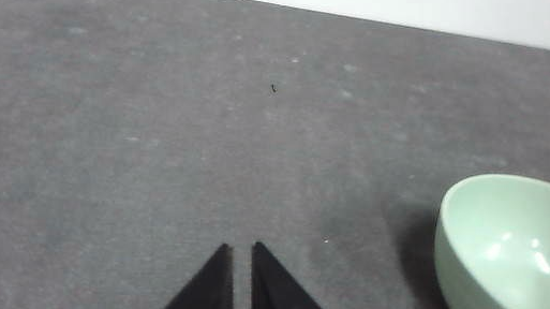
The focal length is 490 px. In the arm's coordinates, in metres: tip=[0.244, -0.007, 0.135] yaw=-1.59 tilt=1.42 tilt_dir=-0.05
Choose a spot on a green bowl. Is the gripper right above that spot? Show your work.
Green bowl: at (513, 274)
Where the gripper would land: below the picture
Offset right in the picture: about 0.183 m
Offset up in the picture: about 0.128 m
Picture right, in the arm's axes = (cos(yaw), sin(yaw)) = (cos(-1.59), sin(-1.59)) = (-0.019, -1.000)
Picture up, in the arm's axes = (-sin(yaw), cos(yaw)) = (1.000, -0.019)
Move = offset right * picture right + offset up * picture up = 0.183 * (-0.019, -1.000) + 0.128 * (1.000, -0.019) = (0.125, -0.185) m
Goal = tip + move = (0.244, -0.007) + (0.125, -0.185) = (0.369, -0.192) m
Distance to move = sqrt(0.125^2 + (-0.185)^2) = 0.223 m
Lined up (within 0.02 m)? 0.223 >= 0.02, so no
